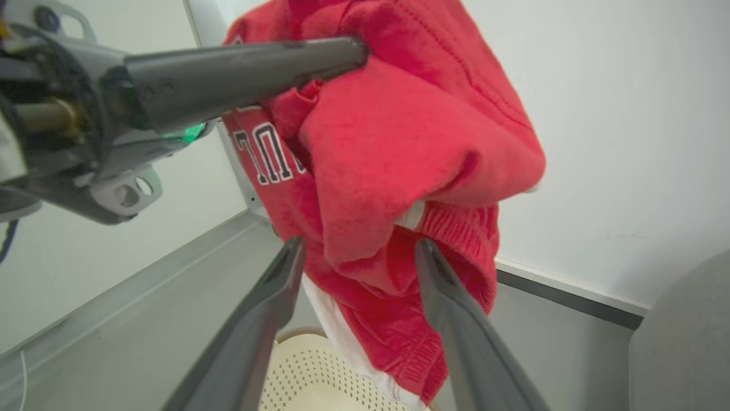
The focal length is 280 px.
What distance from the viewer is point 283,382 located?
1.379 feet

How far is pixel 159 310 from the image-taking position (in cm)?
73.7

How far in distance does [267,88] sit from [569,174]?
0.548 meters

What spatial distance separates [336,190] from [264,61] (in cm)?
4.7

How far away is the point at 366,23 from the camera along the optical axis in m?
0.094

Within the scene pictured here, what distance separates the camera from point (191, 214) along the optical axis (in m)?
0.775

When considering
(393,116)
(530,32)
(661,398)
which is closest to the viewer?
(393,116)

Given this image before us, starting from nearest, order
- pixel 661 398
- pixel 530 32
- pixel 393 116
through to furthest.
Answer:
pixel 393 116 → pixel 661 398 → pixel 530 32

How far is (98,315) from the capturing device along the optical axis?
67.1 centimetres

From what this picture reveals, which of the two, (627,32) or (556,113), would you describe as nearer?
(627,32)

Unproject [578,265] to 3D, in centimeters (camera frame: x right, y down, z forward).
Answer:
(43.3, 7.5, 54.3)

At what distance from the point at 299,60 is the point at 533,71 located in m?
0.483

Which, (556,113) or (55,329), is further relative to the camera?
(55,329)

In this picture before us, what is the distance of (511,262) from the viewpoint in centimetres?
63.0

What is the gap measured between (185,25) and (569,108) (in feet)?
2.849

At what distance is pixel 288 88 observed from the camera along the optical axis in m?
0.094

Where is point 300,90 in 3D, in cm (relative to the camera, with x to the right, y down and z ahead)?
(-2.2, -4.8, 9.7)

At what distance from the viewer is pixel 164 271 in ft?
2.494

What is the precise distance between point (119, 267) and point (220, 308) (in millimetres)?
261

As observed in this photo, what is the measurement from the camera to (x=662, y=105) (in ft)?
1.169

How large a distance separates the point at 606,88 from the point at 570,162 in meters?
0.119

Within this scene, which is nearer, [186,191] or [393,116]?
[393,116]

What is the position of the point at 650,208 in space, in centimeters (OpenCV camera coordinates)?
(46.4, -3.0, 42.5)
